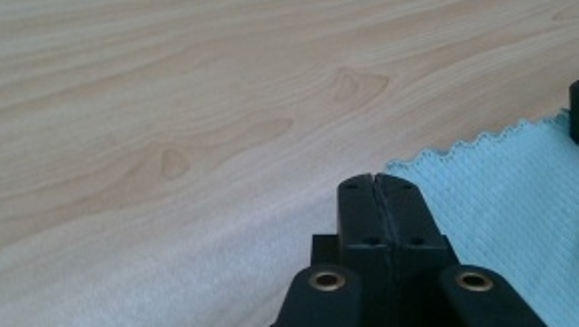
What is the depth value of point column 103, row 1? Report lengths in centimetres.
23.7
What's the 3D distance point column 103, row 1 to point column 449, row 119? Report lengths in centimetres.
19.2
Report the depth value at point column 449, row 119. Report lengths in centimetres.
23.1
